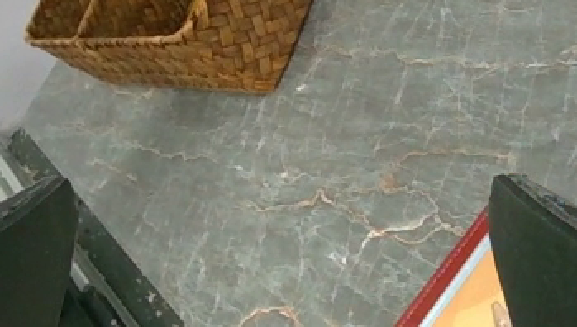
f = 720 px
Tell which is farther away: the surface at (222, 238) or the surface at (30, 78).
surface at (30, 78)
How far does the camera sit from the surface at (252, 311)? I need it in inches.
16.0
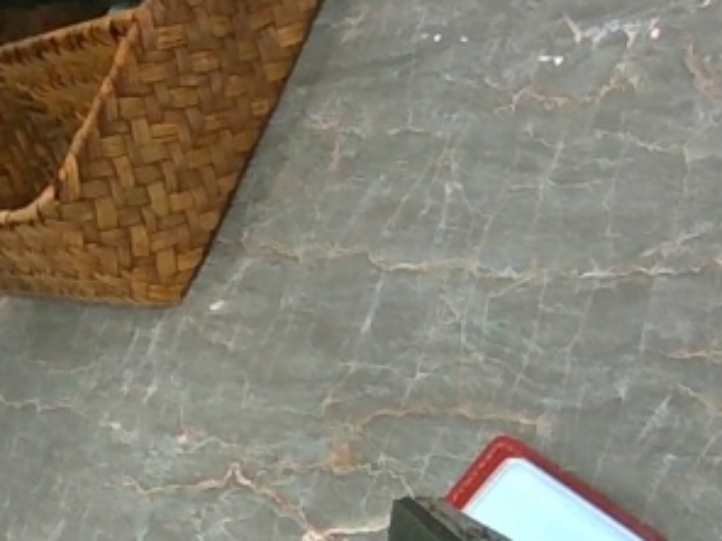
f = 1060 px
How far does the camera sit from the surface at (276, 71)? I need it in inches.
18.6
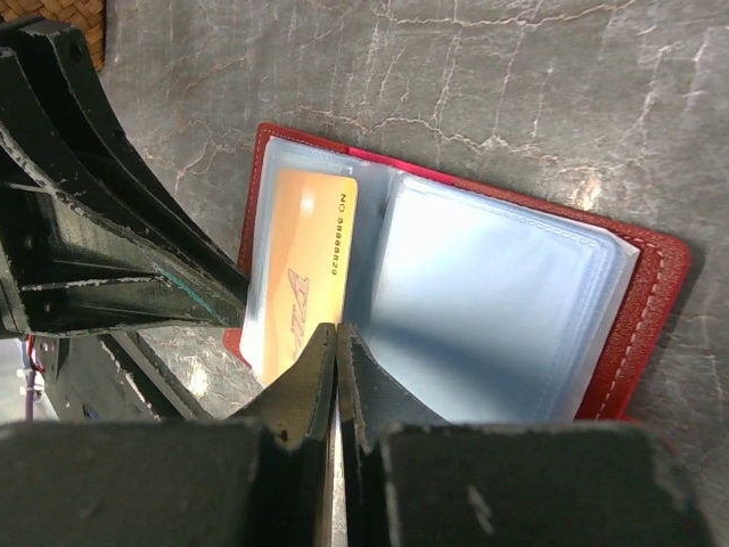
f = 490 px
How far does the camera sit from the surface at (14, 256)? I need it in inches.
6.3
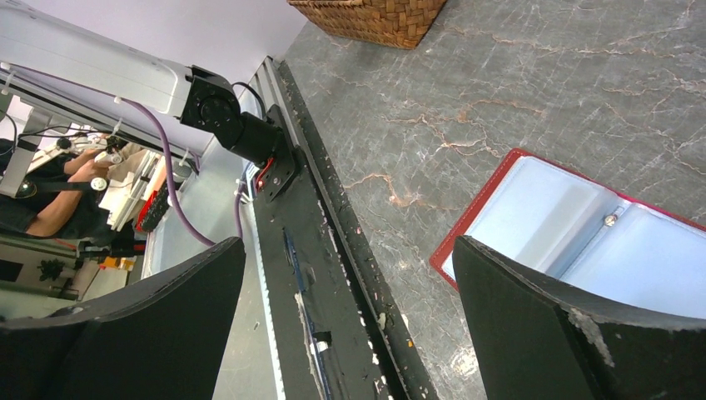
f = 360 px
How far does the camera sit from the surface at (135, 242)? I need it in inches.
65.5
